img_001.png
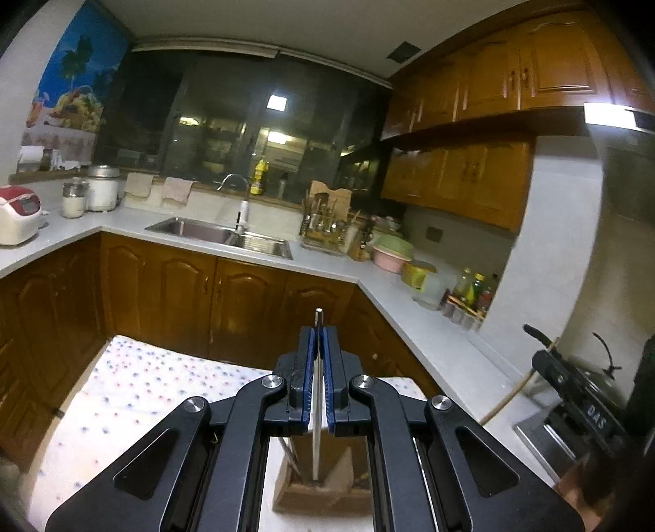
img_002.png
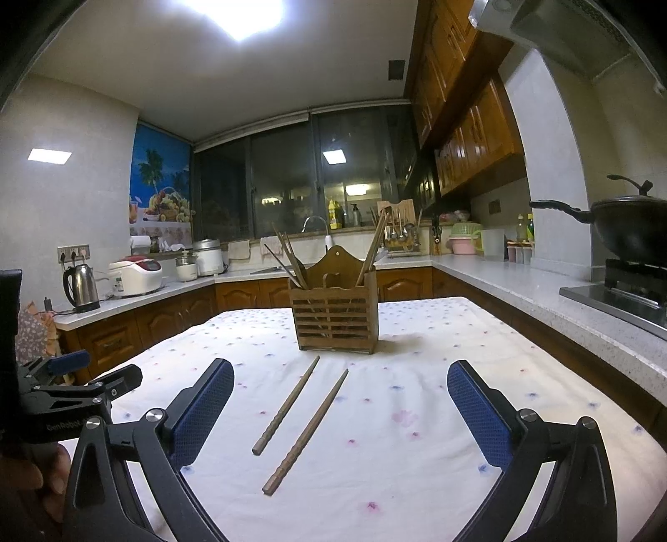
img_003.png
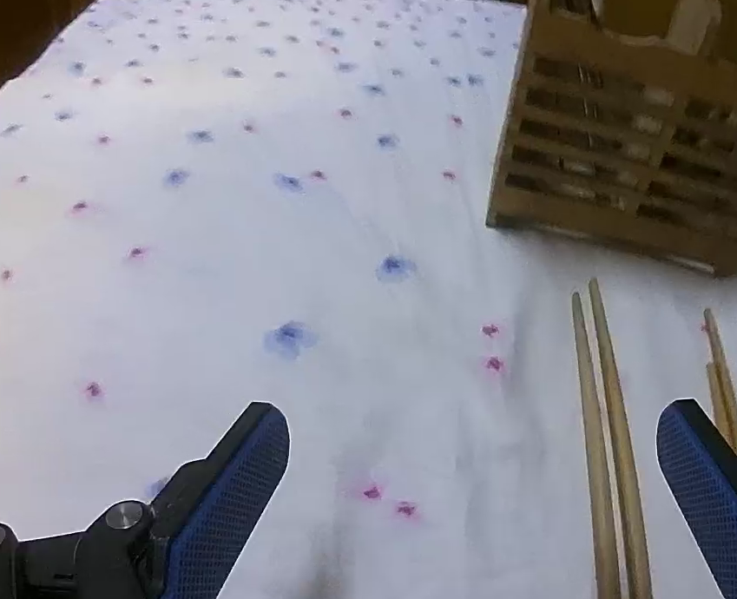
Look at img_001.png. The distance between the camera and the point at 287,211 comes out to 1.63 metres.
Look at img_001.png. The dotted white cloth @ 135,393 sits 0.34 metres from the camera.
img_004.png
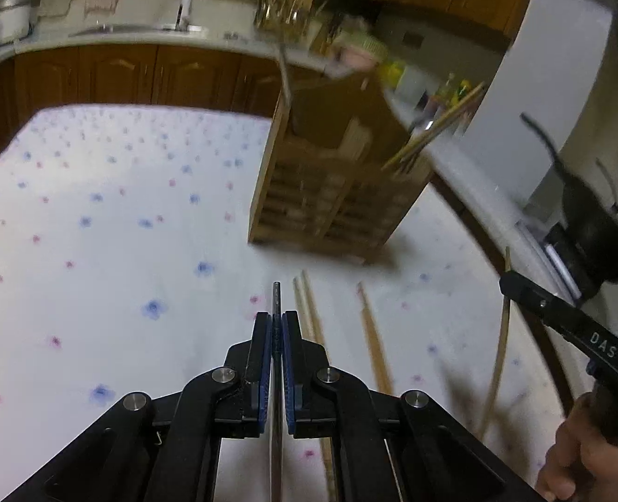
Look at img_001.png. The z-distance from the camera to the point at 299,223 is 1.66 metres.
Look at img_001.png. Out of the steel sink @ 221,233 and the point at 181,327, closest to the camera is the point at 181,327.
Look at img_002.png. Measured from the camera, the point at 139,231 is 1.56 metres away.
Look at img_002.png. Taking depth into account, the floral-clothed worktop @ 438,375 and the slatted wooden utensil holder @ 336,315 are 0.19 metres apart.
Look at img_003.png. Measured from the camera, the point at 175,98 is 0.32 metres away.
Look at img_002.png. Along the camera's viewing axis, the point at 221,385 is 0.09 metres out.
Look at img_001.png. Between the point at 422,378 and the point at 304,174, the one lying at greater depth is the point at 304,174.
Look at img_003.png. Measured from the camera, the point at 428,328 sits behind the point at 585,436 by 0.03 metres.
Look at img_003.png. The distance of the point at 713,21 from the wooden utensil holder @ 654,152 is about 0.07 metres.
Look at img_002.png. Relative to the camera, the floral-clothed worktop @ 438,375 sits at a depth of 0.31 metres.
